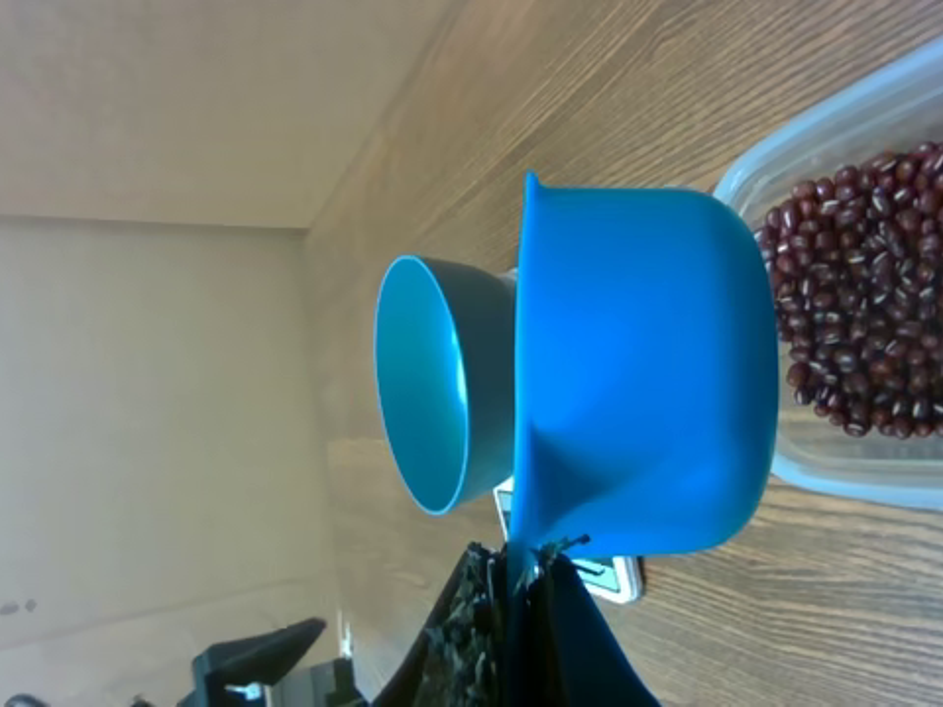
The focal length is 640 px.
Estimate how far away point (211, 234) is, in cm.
111.5
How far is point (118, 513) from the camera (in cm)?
99.5
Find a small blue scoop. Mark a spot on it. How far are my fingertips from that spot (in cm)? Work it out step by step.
Where the fingertips would meet: at (531, 584), depth ≈ 9.5 cm
Small blue scoop: at (645, 303), depth ≈ 8.9 cm
Ahead = object depth - fingertip depth = 8.9 - 9.5 = -0.6 cm
Right of the fingertips ≈ 1.6 cm
Down from the fingertips ≈ -4.1 cm
Distance = √(ahead² + right² + down²) = √((-0.6)² + 1.6² + (-4.1)²) = 4.4 cm
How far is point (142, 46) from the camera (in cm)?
50.6
